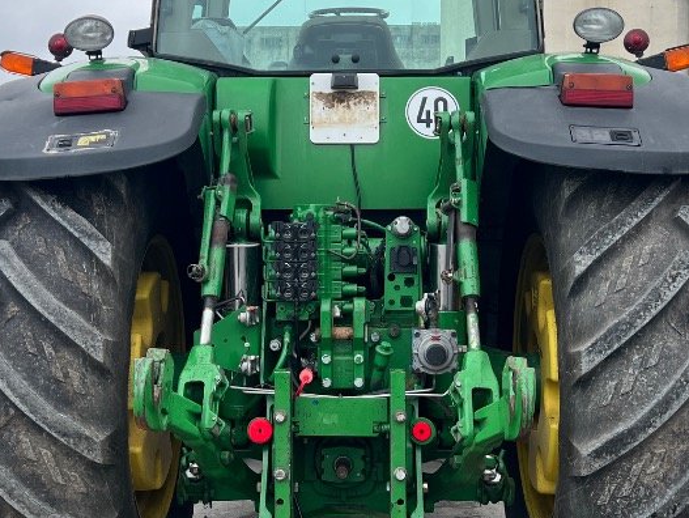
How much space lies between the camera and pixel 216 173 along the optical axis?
3208 millimetres

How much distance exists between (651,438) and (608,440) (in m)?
0.10

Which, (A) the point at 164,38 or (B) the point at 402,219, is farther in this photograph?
(A) the point at 164,38

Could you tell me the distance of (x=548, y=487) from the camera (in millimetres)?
3035

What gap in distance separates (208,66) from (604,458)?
1.83 meters

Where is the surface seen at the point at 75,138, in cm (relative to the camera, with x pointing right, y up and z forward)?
(-70, 31, 279)

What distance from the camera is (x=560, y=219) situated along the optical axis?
282 centimetres

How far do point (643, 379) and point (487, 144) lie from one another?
33.5 inches

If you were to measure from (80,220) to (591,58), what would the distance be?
1509 millimetres

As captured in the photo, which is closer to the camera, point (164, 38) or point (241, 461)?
point (241, 461)

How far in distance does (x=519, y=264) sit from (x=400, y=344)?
74 cm

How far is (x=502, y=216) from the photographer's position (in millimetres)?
3444

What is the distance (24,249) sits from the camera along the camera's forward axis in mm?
2738

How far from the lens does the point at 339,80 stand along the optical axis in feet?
10.3

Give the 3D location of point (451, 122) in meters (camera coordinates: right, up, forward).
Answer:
(0.31, 0.39, 3.07)

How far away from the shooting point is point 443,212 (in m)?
2.98

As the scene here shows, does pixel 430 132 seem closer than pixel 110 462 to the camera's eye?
No

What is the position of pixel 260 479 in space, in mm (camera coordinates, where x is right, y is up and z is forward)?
(-221, -582, 2844)

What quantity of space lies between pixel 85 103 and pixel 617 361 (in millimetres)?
1526

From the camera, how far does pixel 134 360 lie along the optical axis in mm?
2790

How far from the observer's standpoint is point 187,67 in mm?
3345
